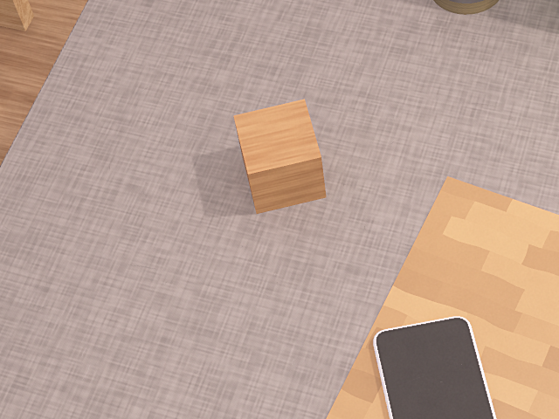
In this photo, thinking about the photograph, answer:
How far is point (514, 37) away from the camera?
1.087 meters

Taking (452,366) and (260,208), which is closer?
(452,366)

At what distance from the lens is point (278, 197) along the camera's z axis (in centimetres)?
100.3

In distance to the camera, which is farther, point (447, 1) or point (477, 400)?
point (447, 1)

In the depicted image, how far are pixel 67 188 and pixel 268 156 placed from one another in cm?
18.7

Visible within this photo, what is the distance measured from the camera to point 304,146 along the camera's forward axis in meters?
0.975

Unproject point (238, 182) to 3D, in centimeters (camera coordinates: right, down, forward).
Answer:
(-3.4, -2.2, 103.4)

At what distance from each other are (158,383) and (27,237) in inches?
7.04

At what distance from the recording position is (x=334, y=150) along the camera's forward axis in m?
1.042

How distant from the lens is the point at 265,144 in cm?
98.0

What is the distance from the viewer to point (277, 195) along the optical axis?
100.0cm

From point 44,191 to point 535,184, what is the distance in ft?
1.340

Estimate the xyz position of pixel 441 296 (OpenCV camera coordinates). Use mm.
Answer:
(125, 67, 957)

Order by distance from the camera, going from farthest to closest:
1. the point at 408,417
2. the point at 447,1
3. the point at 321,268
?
the point at 447,1 > the point at 321,268 > the point at 408,417

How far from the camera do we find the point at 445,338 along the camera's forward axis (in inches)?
36.58

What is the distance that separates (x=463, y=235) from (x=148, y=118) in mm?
294

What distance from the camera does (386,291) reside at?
0.967 m
